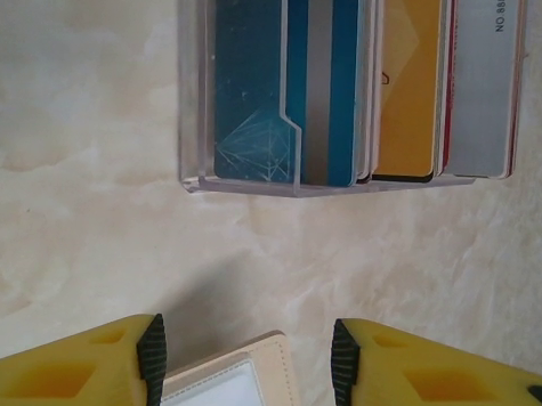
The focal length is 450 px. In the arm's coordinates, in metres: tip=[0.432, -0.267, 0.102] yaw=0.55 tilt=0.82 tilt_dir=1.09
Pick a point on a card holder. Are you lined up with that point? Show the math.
Card holder: pixel (232, 399)
Where the gripper would land if it went straight down: (87, 261)
Offset right in the image ≈ 0.043 m
Offset up in the image ≈ -0.056 m
Image right, in the arm's axes = (cos(yaw), sin(yaw)) = (cos(0.55), sin(0.55)) = (0.853, 0.523)
Image up, in the arm's axes = (-sin(yaw), cos(yaw)) = (-0.523, 0.853)
Move = offset right × image right + offset up × image up = 0.043 × (0.853, 0.523) + (-0.056) × (-0.523, 0.853) = (0.066, -0.025) m
Goal = tip + move = (0.432, -0.267) + (0.066, -0.025) = (0.498, -0.292) m
Distance to move = √(0.066² + (-0.025)²) = 0.071 m
Lined up (within 0.02 m)? 0.071 ≥ 0.02, so no
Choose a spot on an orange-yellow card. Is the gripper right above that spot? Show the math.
Orange-yellow card: pixel (412, 57)
Where the gripper would land if it went straight down: (87, 261)
Offset right in the image ≈ 0.095 m
Offset up in the image ≈ 0.072 m
Image right, in the arm's axes = (cos(yaw), sin(yaw)) = (cos(0.55), sin(0.55)) = (0.853, 0.523)
Image up, in the arm's axes = (-sin(yaw), cos(yaw)) = (-0.523, 0.853)
Move = offset right × image right + offset up × image up = 0.095 × (0.853, 0.523) + 0.072 × (-0.523, 0.853) = (0.043, 0.111) m
Goal = tip + move = (0.432, -0.267) + (0.043, 0.111) = (0.475, -0.156) m
Distance to move = √(0.043² + 0.111²) = 0.119 m
Lined up (within 0.02 m)? 0.119 ≥ 0.02, so no
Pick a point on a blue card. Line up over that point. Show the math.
Blue card: pixel (339, 57)
Where the gripper would land if it went straight down: (87, 261)
Offset right in the image ≈ 0.064 m
Offset up in the image ≈ 0.070 m
Image right, in the arm's axes = (cos(yaw), sin(yaw)) = (cos(0.55), sin(0.55)) = (0.853, 0.523)
Image up, in the arm's axes = (-sin(yaw), cos(yaw)) = (-0.523, 0.853)
Move = offset right × image right + offset up × image up = 0.064 × (0.853, 0.523) + 0.070 × (-0.523, 0.853) = (0.018, 0.093) m
Goal = tip + move = (0.432, -0.267) + (0.018, 0.093) = (0.450, -0.174) m
Distance to move = √(0.018² + 0.093²) = 0.095 m
Lined up already (within 0.02 m)? 0.095 ≥ 0.02, so no
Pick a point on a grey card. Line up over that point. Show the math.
Grey card: pixel (484, 68)
Where the gripper would land if it went straight down: (87, 261)
Offset right in the image ≈ 0.128 m
Offset up in the image ≈ 0.071 m
Image right, in the arm's axes = (cos(yaw), sin(yaw)) = (cos(0.55), sin(0.55)) = (0.853, 0.523)
Image up, in the arm's axes = (-sin(yaw), cos(yaw)) = (-0.523, 0.853)
Move = offset right × image right + offset up × image up = 0.128 × (0.853, 0.523) + 0.071 × (-0.523, 0.853) = (0.072, 0.128) m
Goal = tip + move = (0.432, -0.267) + (0.072, 0.128) = (0.504, -0.139) m
Distance to move = √(0.072² + 0.128²) = 0.147 m
Lined up already (within 0.02 m)? 0.147 ≥ 0.02, so no
